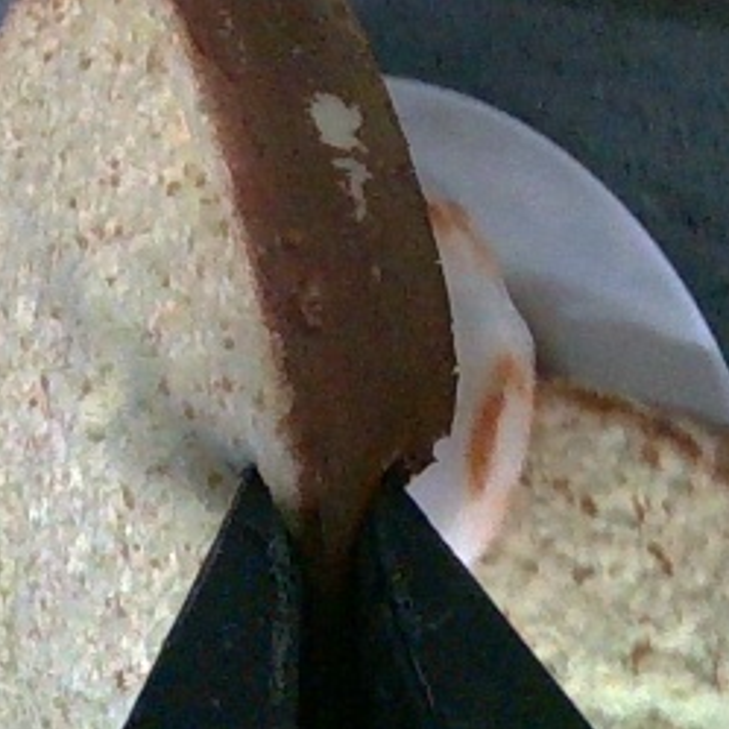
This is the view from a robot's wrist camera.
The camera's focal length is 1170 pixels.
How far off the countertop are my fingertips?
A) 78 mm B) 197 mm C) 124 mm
C
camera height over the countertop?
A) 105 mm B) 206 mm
B
